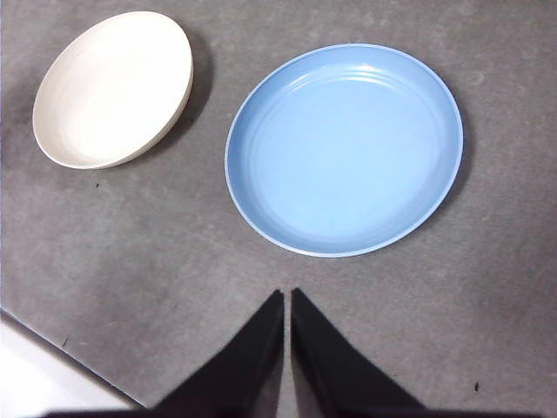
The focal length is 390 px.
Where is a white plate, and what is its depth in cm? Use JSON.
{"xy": [113, 87], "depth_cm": 45.4}
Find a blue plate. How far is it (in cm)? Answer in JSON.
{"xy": [345, 148], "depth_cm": 35.3}
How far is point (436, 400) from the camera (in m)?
0.274
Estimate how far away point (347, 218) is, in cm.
32.9
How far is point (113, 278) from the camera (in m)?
0.376
